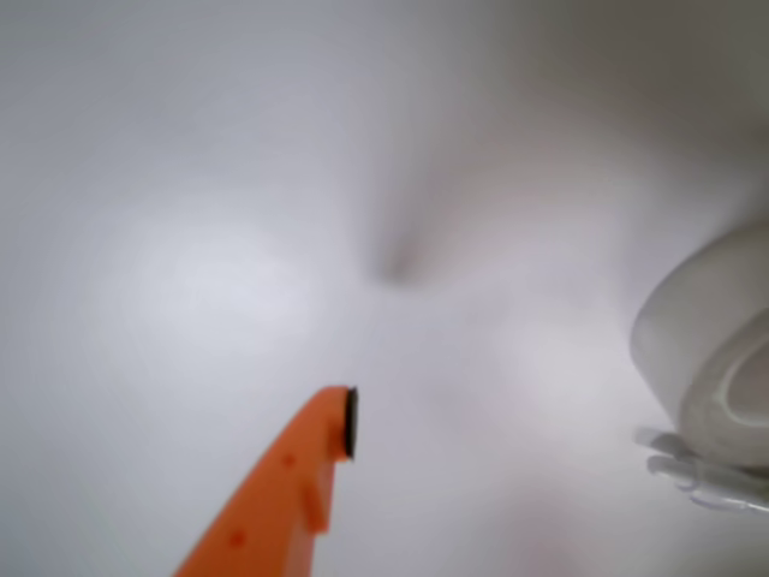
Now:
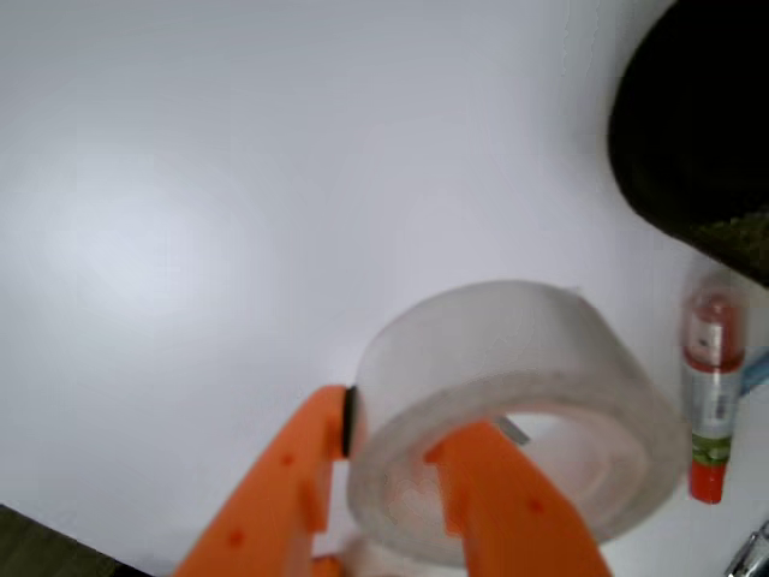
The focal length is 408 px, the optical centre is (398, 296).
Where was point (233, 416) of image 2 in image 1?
[360, 555]
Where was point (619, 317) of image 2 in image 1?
out of view
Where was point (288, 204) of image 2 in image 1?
[298, 280]
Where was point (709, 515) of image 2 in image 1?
out of view
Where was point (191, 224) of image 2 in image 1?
[169, 363]
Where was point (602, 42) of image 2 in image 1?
out of view
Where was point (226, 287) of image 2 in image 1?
[269, 426]
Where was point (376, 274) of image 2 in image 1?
[503, 334]
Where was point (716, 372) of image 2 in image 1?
out of view
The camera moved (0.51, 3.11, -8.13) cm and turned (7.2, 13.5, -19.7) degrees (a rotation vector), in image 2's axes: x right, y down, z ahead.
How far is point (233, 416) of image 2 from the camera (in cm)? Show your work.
Same point in image 1: (360, 555)
Lens distortion: small
Without the rotation = (360, 555) rotated by (-7.2, -13.5, 19.7) degrees = (138, 607)
Parallax in y = 607 - 416 = 191 px
Pixels from centre = 607 - 296 = 311 px
Depth = (focal length · move down - pixels from centre · move ahead) / parallax = (408 · 3.11 - 311 · (-8.13)) / 191 = (1268.88 - (-2528.43)) / 191 = 3797.31 / 191 = 19.9 cm
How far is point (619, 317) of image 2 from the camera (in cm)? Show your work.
Same point in image 1: out of view, so can't triangulate
Estimated depth ≈ 18.2 cm
